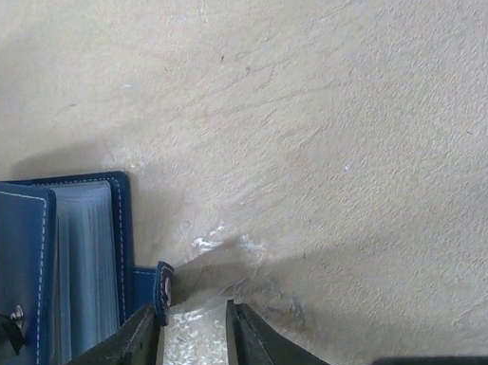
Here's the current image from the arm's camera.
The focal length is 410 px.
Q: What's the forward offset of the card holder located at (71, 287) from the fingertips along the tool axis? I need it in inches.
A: Depth-wise, along the approach, the card holder located at (71, 287) lies in front of the fingers by 0.8 in.
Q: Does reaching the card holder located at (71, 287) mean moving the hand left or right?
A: To grasp the card holder located at (71, 287), the jaws have to slide left.
